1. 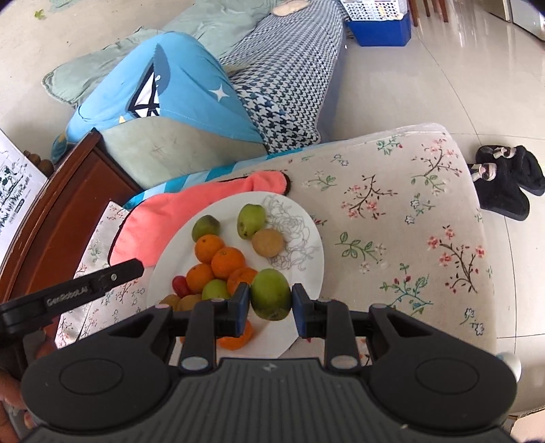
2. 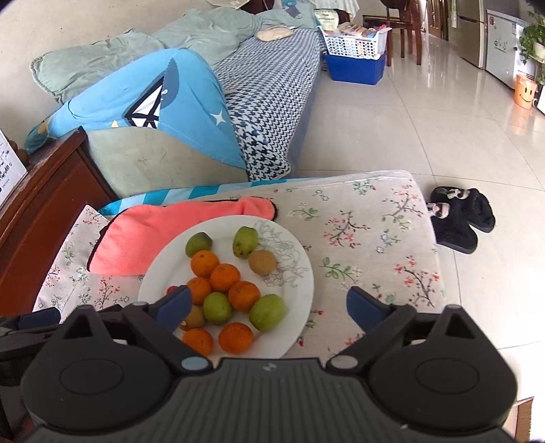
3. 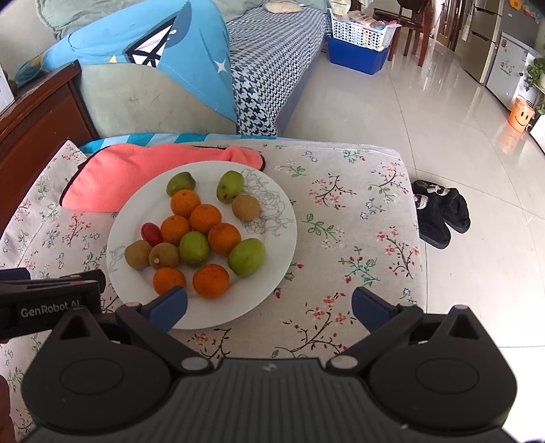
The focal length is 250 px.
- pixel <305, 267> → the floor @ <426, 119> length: 125.9 cm
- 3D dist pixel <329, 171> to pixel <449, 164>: 87.2 cm
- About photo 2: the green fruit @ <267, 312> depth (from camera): 21.9 cm
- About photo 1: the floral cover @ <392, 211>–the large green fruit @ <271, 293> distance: 15.2 cm
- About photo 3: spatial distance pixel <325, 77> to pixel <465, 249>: 120.2 cm
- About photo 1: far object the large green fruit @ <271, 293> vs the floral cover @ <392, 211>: the floral cover
